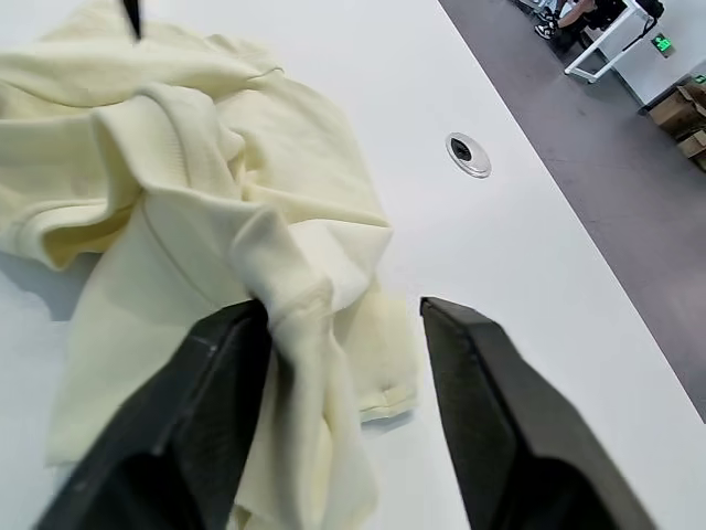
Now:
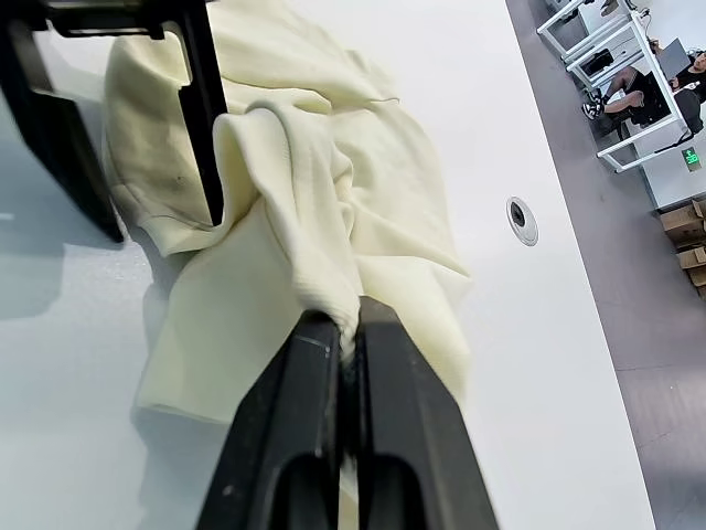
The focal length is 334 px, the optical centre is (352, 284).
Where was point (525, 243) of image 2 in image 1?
[476, 176]
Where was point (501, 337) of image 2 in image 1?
[468, 279]
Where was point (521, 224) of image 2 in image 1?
[467, 159]
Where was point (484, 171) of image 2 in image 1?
[412, 117]
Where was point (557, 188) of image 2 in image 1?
[503, 111]
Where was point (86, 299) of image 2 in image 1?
out of view
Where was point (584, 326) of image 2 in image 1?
[567, 243]
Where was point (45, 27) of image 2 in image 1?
out of view
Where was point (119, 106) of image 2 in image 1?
out of view
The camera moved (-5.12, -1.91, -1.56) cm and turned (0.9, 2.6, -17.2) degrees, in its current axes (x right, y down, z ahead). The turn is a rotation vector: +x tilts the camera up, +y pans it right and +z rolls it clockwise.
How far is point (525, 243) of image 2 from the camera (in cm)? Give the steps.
Same point in image 1: (476, 176)
Lens distortion: small
Corrected for the turn = (476, 176) rotated by (-0.9, -2.6, 17.2) degrees = (484, 222)
Shift in x = 484 - 525 = -41 px
Pixels from centre = 484 - 352 = 132 px
Depth = (focal length * move right - pixels from centre * move ahead) / shift = (334 * (-5.12) - 132 * (-1.56)) / (-41) = (-1710.08 - (-205.92)) / (-41) = -1504.16 / (-41) = 36.7 cm
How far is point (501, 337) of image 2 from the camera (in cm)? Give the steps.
Same point in image 1: (468, 279)
Lens distortion: small
Corrected for the turn = (468, 279) rotated by (-0.9, -2.6, 17.2) degrees = (447, 316)
Shift in x = 447 - 501 = -54 px
Pixels from centre = 447 - 352 = 95 px
Depth = (focal length * move right - pixels from centre * move ahead) / shift = (334 * (-5.12) - 95 * (-1.56)) / (-54) = (-1710.08 - (-148.2)) / (-54) = -1561.88 / (-54) = 28.9 cm
